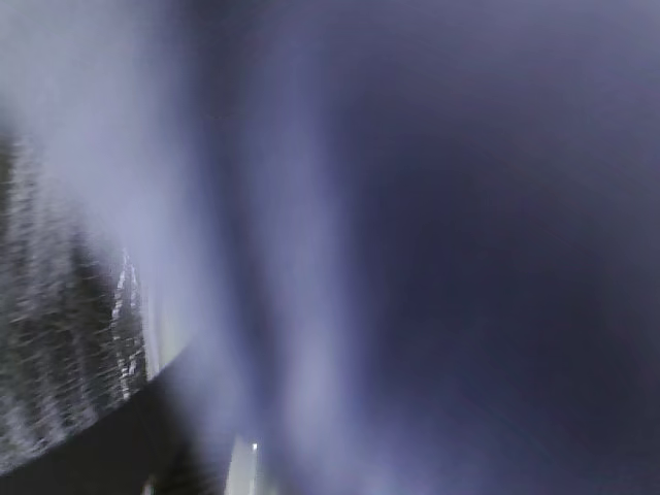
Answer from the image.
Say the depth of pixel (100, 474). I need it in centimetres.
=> That's 5.9 centimetres.
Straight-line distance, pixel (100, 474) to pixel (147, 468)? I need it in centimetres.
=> About 0.5 centimetres.
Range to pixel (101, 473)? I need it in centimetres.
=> Estimated at 5.9 centimetres.
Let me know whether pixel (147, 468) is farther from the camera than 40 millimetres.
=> yep
